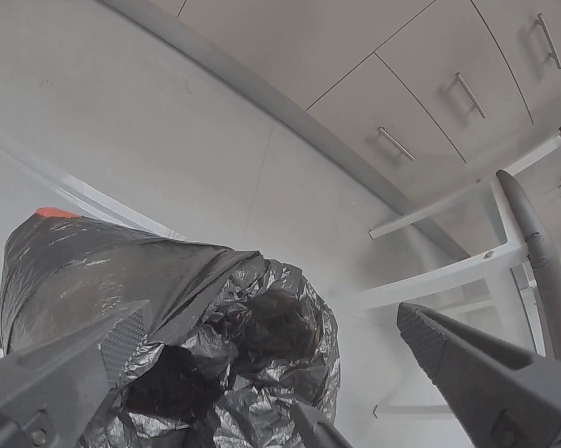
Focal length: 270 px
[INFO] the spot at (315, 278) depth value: 623 millimetres
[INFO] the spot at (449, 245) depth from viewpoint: 1120 millimetres
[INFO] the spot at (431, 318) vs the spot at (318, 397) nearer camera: the spot at (431, 318)
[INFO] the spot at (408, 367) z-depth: 729 millimetres
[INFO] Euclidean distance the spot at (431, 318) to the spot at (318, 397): 175 millimetres
